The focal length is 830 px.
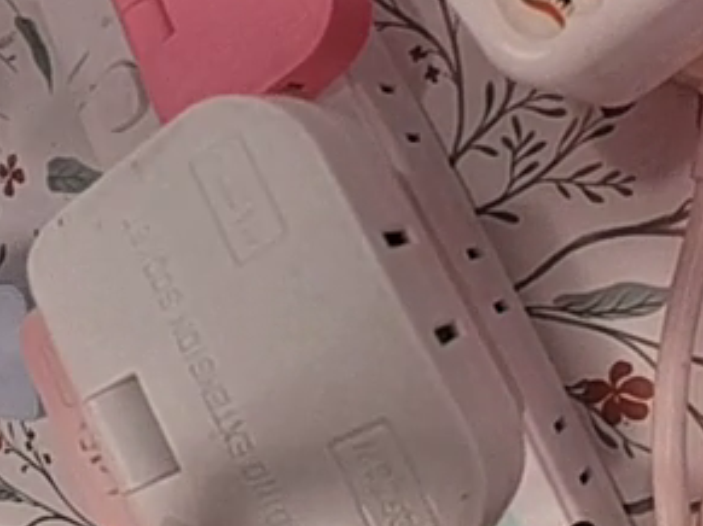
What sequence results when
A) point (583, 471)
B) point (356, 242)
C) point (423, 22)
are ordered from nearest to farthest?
1. point (356, 242)
2. point (583, 471)
3. point (423, 22)

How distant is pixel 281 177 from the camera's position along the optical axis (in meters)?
0.093

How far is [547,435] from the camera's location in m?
0.164

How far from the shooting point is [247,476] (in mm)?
99

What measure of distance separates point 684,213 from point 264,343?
11.2cm

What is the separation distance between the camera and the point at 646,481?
0.179 metres

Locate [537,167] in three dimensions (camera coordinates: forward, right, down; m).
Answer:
(0.185, 0.043, -0.021)

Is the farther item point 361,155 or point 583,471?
point 583,471

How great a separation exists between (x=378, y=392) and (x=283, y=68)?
0.089 meters

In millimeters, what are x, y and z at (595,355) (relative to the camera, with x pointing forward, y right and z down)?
(183, 55, 22)

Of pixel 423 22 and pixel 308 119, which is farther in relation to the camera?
pixel 423 22

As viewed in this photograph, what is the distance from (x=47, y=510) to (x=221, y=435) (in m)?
0.217

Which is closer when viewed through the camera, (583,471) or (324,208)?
(324,208)

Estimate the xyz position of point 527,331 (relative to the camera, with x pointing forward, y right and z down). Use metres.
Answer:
(0.179, 0.039, 0.016)

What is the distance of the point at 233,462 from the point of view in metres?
0.100

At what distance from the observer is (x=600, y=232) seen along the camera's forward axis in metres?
0.180

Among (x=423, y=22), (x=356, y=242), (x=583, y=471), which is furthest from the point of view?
(x=423, y=22)

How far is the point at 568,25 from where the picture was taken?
9.3cm

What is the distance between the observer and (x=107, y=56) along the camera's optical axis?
20.6cm

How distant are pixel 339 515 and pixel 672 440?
0.307 feet

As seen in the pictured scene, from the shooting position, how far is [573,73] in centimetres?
9.8

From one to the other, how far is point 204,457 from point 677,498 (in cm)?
10.4

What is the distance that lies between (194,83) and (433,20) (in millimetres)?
62
